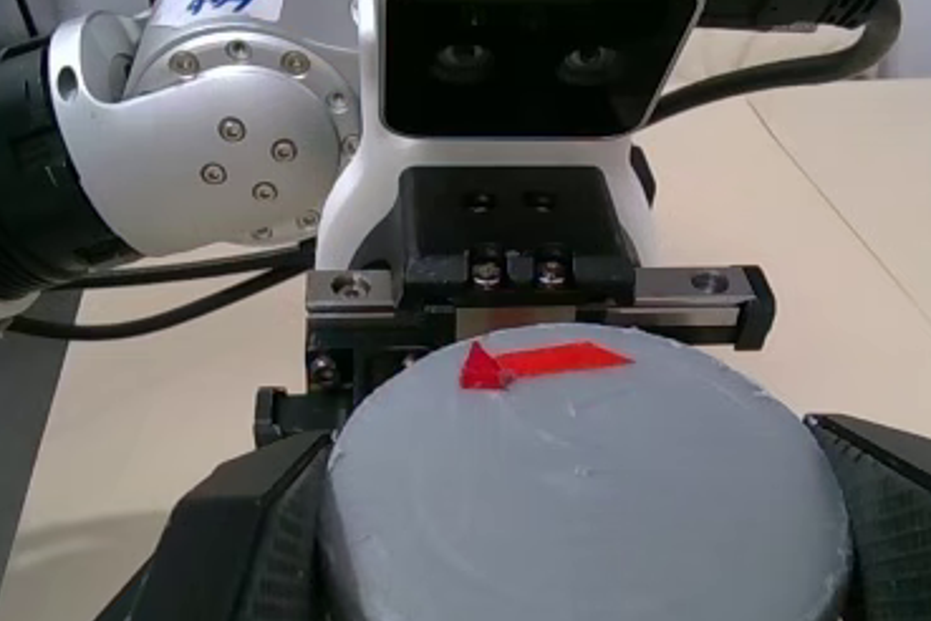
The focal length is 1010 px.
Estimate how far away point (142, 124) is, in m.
0.223
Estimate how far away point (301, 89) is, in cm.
22.2
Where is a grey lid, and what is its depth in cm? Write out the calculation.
Position in the image: (591, 569)
Endpoints: (326, 551), (846, 551)
Span in pixels = 846 - 326 = 520 px
Physical span ≈ 4.5 cm
Distance from the camera = focal length × physical span / span in pixels = 1010 × 4.5 / 520 = 8.7 cm
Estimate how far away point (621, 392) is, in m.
0.102
